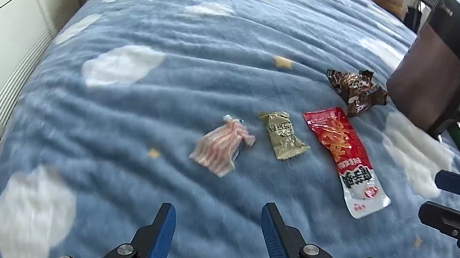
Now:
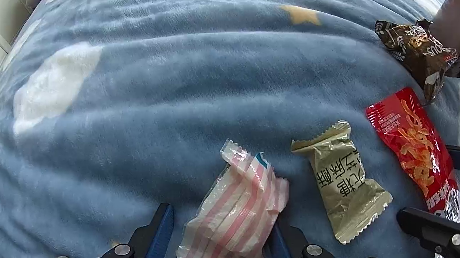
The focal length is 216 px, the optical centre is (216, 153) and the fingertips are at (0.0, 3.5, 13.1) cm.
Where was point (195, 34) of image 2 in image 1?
[222, 62]
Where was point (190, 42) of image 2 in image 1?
[218, 65]
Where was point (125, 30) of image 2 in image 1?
[179, 48]
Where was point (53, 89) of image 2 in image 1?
[124, 68]
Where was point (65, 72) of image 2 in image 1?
[133, 61]
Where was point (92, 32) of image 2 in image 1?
[155, 42]
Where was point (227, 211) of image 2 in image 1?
[219, 137]
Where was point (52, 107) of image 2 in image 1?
[124, 77]
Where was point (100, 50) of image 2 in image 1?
[162, 55]
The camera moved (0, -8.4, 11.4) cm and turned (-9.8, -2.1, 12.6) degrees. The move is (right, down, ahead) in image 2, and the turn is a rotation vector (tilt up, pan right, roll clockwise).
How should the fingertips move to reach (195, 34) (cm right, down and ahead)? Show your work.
Match in image 1: (222, 62)
Lens distortion: too large to triangulate
Estimated depth ≈ 15.0 cm
Right of the camera ≈ -1.7 cm
Down from the camera ≈ -9.3 cm
From the fingertips = (right, down, depth) − fingertips = (-1.7, -9.3, 15.0) − (0.0, 3.5, 13.1) = (-1.7, -12.8, 1.9) cm
Is that point where the fingertips would close? no
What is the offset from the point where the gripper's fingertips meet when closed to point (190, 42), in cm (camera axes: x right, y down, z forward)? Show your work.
Match in image 1: (218, 65)
Lens distortion: too large to triangulate
Estimated depth ≈ 14.7 cm
Right of the camera ≈ -2.0 cm
Down from the camera ≈ -8.4 cm
From the fingertips = (right, down, depth) − fingertips = (-2.0, -8.4, 14.7) − (0.0, 3.5, 13.1) = (-2.0, -11.9, 1.6) cm
Is that point where the fingertips would close? no
